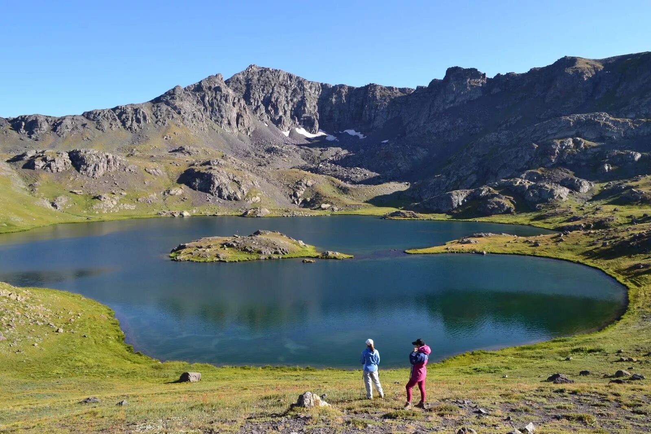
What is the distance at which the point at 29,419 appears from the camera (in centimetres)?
2467

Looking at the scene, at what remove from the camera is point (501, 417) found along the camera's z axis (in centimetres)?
2086

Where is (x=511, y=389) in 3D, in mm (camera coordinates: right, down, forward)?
(12031, 11137, 27438)

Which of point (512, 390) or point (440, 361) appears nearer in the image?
point (512, 390)

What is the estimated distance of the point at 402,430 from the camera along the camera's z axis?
19.1m

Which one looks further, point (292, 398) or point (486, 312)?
point (486, 312)

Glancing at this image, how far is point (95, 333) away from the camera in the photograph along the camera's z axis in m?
60.2

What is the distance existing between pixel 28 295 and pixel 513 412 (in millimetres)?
70044

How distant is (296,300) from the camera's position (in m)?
79.4

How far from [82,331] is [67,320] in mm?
4794

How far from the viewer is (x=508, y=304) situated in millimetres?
75438

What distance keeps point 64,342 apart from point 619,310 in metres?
82.5

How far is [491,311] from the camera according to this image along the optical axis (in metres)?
71.4

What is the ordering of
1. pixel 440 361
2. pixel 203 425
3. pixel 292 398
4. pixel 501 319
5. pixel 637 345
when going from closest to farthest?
pixel 203 425
pixel 292 398
pixel 637 345
pixel 440 361
pixel 501 319

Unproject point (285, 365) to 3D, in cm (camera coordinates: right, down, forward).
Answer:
(-476, 1778, 5091)

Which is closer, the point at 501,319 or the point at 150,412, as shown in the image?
the point at 150,412

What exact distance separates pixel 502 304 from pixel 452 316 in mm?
12430

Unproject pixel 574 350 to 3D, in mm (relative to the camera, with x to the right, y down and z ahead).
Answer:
(26730, 14292, 45531)

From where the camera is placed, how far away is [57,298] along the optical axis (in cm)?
7025

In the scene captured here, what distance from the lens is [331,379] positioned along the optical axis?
38562mm

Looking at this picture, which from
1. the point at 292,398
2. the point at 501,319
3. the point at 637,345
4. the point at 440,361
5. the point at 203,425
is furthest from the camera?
the point at 501,319

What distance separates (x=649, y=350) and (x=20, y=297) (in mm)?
78632

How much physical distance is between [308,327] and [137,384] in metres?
28.4
